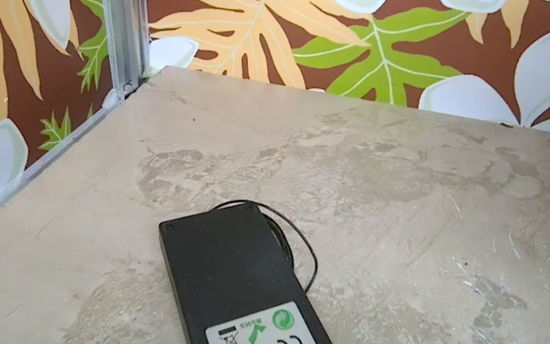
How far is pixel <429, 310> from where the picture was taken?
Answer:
28.4 centimeters.
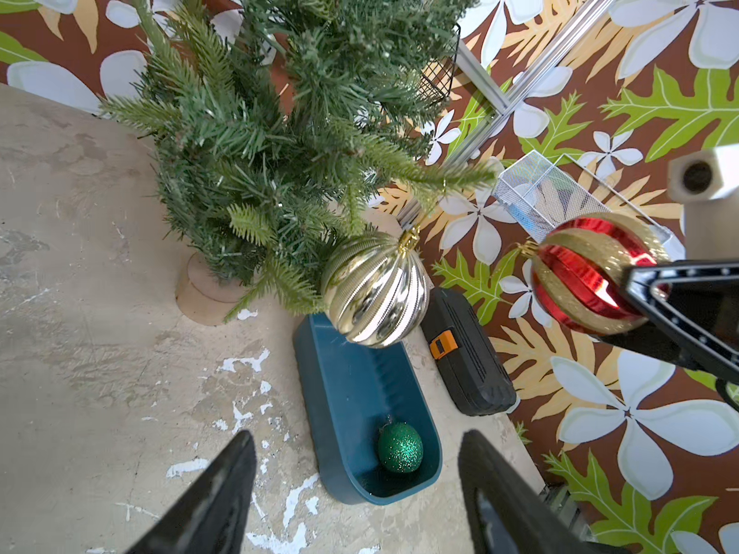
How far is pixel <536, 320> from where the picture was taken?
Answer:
72.8 centimeters.
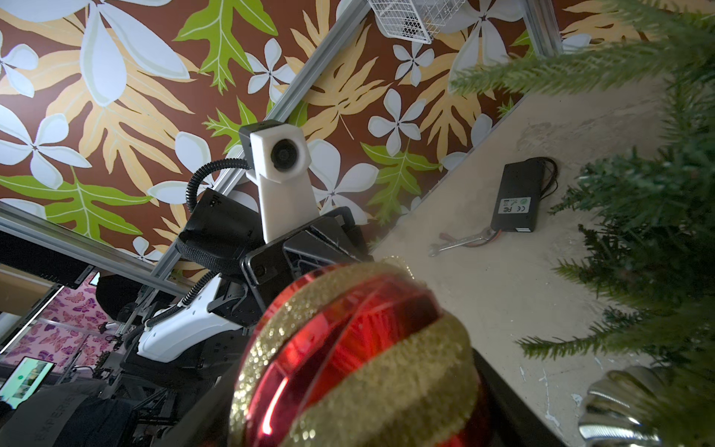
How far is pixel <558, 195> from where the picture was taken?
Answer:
44.6 centimeters.
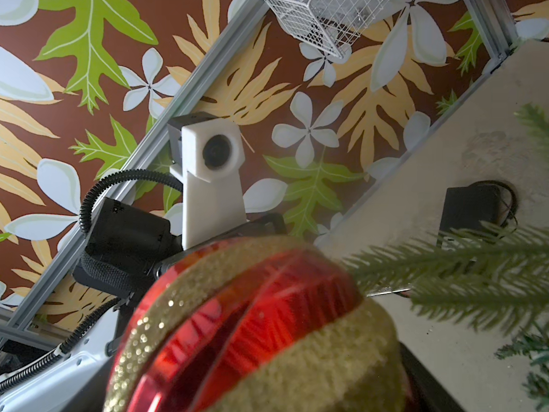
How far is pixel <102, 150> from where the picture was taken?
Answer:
50.7 centimeters.
